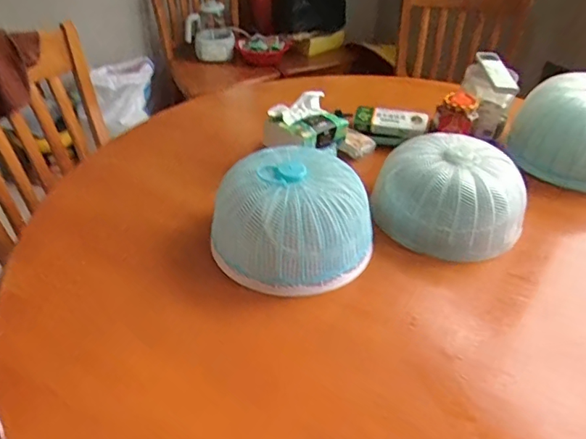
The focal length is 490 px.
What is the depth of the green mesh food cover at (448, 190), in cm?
77.7
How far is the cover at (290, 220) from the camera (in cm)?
71.3
